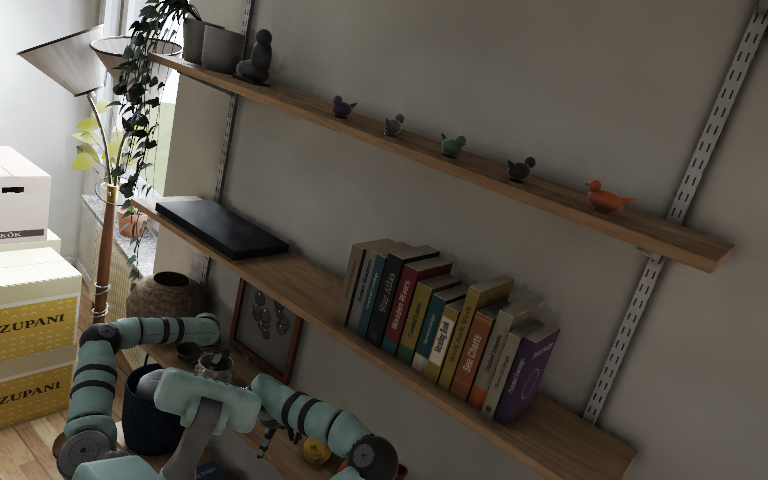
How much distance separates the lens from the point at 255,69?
59.43 inches

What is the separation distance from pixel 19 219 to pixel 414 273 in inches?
88.00

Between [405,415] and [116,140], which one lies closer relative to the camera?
[405,415]

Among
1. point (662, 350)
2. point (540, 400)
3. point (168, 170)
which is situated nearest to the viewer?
point (662, 350)

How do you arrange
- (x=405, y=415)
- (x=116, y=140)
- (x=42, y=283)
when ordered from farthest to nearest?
(x=116, y=140)
(x=42, y=283)
(x=405, y=415)

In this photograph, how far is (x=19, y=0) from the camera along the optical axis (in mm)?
3263

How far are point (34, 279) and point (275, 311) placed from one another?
1251mm

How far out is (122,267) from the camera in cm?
298.9

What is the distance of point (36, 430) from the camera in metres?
2.534

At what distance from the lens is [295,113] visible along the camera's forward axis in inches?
51.43

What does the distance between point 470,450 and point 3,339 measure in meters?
2.024

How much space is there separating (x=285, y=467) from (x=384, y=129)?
0.904 meters

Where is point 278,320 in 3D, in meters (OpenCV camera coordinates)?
(-0.336, 0.256, 1.787)

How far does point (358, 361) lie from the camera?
1.605 metres

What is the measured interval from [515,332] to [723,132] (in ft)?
1.709

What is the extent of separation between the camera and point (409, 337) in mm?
1221

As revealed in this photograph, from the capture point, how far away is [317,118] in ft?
4.153

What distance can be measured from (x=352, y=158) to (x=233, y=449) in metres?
1.171

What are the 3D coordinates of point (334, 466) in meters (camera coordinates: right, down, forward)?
(-0.134, 0.611, 1.515)

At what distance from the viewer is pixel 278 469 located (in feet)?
4.816

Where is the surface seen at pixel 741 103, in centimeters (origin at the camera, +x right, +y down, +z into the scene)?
(63.1, -24.1, 99.2)

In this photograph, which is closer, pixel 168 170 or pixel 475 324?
pixel 475 324

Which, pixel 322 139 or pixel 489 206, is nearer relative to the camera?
pixel 489 206
